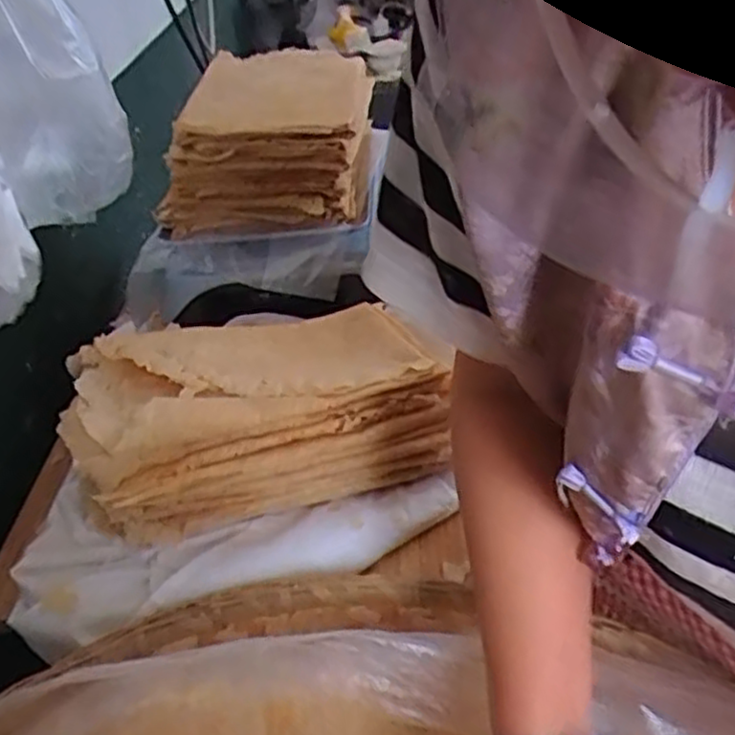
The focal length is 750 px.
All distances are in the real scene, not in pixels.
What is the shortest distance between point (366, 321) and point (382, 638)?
35.3cm

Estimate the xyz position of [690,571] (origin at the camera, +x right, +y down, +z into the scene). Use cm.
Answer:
(13.9, 8.8, 32.2)

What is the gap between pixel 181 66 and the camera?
4.796 feet

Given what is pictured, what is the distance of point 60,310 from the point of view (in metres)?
0.954

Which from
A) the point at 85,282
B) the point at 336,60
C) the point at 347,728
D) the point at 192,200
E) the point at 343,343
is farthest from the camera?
the point at 85,282

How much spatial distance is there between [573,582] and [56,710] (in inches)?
12.32

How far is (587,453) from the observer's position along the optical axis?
313 millimetres

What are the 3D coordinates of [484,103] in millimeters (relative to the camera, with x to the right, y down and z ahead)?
(41, -92, 261)

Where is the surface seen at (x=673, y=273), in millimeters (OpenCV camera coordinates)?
(99, -31, 241)

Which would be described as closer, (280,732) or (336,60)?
(280,732)

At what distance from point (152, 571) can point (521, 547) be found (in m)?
0.308

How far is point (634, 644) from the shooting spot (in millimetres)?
474

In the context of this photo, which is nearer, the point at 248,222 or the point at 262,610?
the point at 262,610

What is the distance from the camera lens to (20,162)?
1.993 feet

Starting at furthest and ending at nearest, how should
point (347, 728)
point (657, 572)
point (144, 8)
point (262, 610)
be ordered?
point (144, 8) → point (262, 610) → point (347, 728) → point (657, 572)

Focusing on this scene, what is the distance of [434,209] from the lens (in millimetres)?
347

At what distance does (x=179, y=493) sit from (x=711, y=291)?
0.413m

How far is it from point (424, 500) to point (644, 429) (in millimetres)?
352

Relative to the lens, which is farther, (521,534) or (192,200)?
(192,200)

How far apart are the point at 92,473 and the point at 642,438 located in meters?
0.411

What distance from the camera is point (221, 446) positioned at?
0.563 m

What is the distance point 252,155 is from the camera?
77.4 cm

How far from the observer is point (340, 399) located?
0.595m
